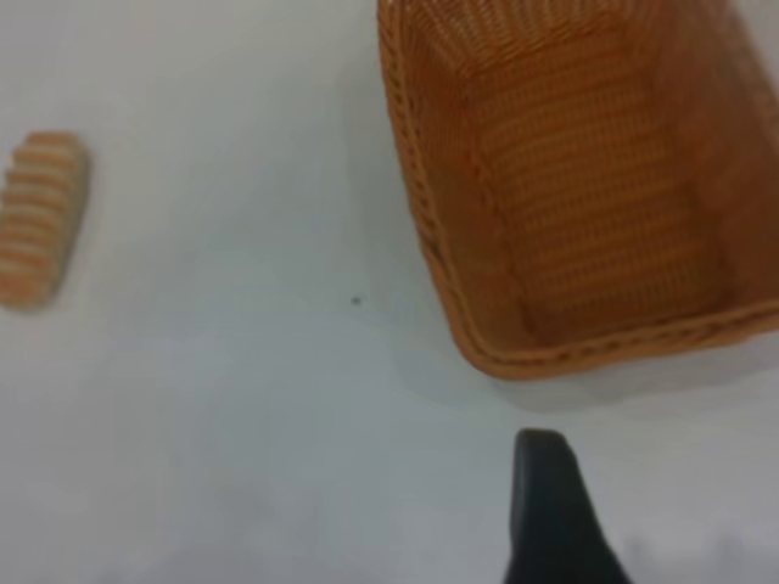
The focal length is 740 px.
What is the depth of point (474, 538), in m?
0.437
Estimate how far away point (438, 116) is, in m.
0.484
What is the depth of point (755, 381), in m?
0.427
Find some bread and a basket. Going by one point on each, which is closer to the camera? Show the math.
Bread: pixel (44, 195), depth ≈ 58.1 cm
Basket: pixel (588, 142), depth ≈ 50.2 cm
Compare the depths: 50.2 < 58.1
Closer: basket
